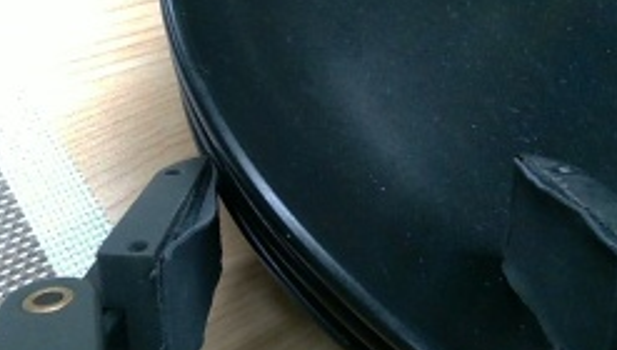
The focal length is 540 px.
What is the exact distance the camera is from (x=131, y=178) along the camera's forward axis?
0.130 m

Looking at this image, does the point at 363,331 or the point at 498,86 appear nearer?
the point at 363,331

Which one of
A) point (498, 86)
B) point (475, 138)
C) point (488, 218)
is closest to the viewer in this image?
point (488, 218)

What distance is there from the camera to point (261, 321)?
0.120 m

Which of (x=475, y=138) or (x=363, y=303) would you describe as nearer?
(x=363, y=303)

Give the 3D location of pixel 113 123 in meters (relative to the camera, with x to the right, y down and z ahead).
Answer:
(-0.049, -0.013, 0.138)

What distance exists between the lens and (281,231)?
77mm

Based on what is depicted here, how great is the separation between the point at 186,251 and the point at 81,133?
7.5 cm

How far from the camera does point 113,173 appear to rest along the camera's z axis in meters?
0.130

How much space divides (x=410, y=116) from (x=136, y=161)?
68mm

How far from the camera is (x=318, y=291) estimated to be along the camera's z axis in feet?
0.259

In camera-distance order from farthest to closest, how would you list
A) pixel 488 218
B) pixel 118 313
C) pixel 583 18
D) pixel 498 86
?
pixel 583 18 > pixel 498 86 > pixel 488 218 > pixel 118 313

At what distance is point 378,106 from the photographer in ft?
0.422

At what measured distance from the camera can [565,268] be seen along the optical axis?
3.11 inches

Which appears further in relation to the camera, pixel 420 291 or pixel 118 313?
pixel 420 291

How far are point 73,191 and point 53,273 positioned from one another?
0.021 metres

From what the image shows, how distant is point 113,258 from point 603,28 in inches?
7.33

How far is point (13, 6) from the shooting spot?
5.97 inches

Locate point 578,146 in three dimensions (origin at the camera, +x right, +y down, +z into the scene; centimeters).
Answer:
(7.8, -0.8, 15.4)

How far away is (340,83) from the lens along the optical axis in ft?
0.417

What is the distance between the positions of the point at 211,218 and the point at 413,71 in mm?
87

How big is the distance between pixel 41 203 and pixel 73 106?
30mm

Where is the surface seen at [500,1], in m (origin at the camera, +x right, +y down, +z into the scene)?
(0.065, -0.058, 0.180)
